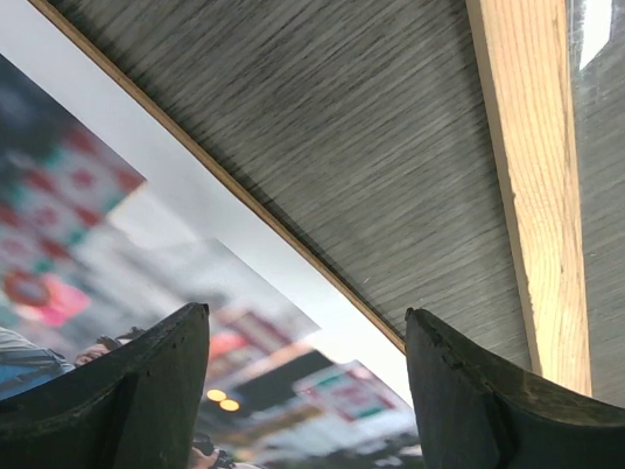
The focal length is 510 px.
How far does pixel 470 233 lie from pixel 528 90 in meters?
0.051

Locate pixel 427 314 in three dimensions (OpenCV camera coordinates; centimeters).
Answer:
(3.0, 2.1, 13.1)

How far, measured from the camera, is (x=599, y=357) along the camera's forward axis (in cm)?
19.8

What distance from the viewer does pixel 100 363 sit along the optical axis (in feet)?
0.314

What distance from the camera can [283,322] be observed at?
18.7cm

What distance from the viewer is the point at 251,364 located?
204 mm

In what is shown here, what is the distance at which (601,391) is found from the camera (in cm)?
21.2

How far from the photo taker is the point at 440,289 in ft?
0.584

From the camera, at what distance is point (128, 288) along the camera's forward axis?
18.1 cm

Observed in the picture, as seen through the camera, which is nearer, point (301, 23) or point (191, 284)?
point (301, 23)

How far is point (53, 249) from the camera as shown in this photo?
17.1 centimetres

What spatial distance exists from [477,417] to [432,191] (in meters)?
0.084

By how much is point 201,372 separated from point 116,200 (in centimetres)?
6.1

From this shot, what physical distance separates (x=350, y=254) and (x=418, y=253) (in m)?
0.022

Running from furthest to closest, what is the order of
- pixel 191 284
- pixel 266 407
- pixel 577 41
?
pixel 266 407 > pixel 191 284 > pixel 577 41

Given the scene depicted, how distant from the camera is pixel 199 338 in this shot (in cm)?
13.5

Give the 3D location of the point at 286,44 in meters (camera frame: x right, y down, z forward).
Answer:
(-0.007, -0.047, 0.127)

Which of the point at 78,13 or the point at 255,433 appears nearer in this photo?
the point at 78,13

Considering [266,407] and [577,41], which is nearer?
[577,41]

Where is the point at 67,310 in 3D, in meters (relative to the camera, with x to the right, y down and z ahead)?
(-0.093, 0.029, 0.190)

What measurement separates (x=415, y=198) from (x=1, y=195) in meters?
0.129

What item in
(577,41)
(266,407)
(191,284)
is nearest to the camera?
(577,41)
